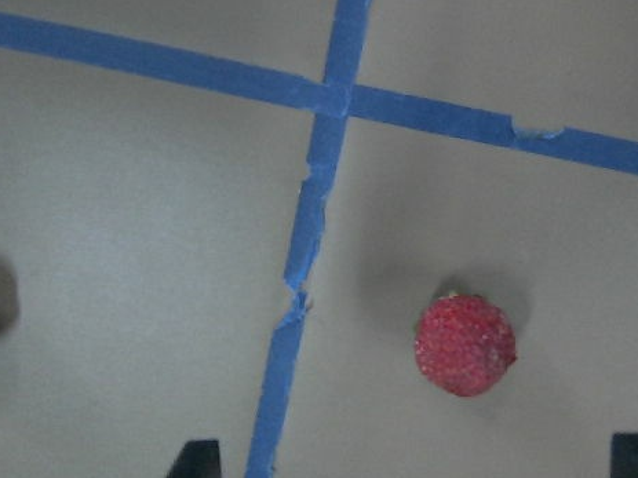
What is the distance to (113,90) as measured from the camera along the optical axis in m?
0.193

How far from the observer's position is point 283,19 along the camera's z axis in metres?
0.184

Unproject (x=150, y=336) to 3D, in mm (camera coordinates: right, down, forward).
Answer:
(-55, 32, 216)

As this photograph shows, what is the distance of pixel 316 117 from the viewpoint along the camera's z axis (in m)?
0.192

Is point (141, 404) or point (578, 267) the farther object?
point (141, 404)

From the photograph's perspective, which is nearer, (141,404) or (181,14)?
(181,14)

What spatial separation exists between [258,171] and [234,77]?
0.029 metres

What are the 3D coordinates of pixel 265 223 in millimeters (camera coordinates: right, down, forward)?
(-17, -5, 203)

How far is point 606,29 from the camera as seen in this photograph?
0.180 metres

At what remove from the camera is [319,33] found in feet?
0.606

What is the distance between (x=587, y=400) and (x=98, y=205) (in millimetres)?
174

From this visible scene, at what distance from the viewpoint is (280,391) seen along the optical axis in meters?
0.220

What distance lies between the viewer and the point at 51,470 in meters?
0.234

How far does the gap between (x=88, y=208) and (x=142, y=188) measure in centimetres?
1.9

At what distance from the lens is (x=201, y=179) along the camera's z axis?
199 mm

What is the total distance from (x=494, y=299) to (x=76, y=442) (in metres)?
0.152

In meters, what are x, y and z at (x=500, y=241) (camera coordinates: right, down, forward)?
(0.058, 0.001, 0.201)

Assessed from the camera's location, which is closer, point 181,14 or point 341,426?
point 181,14

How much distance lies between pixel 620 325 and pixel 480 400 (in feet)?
0.175

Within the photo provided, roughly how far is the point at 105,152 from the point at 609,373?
180mm

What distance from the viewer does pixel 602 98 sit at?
7.31 inches
